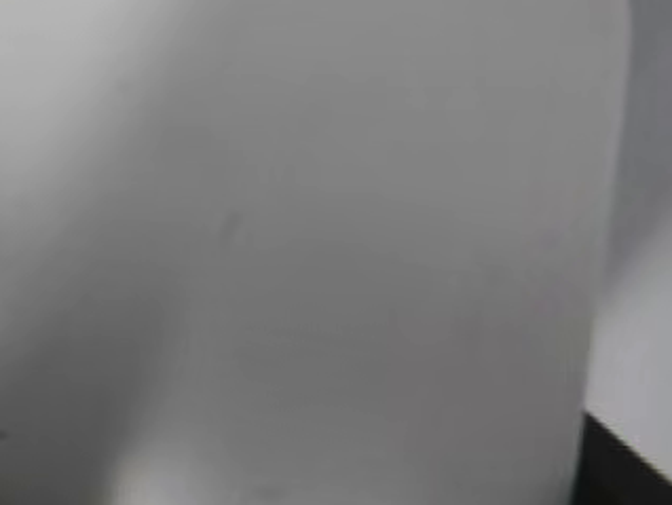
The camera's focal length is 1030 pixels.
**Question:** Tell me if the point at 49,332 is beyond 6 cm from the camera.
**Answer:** Yep.

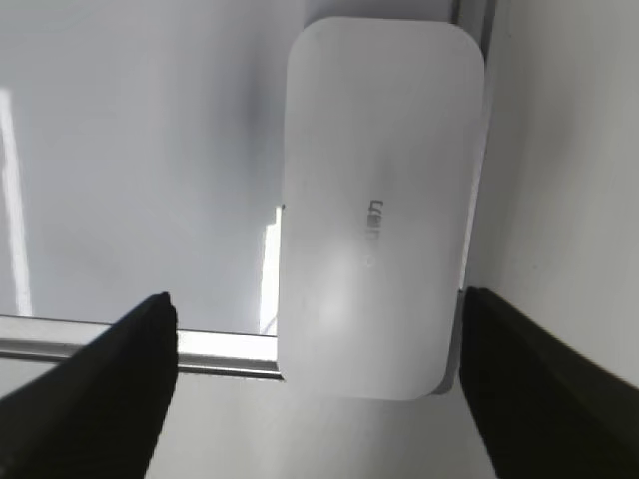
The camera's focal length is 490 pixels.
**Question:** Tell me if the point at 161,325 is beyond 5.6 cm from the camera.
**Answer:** Yep.

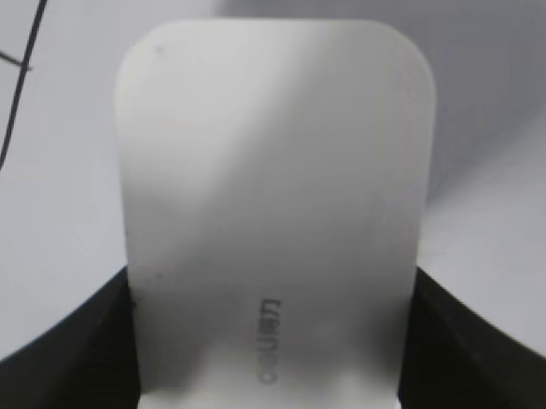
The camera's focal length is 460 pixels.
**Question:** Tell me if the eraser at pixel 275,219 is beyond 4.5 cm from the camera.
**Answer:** Yep.

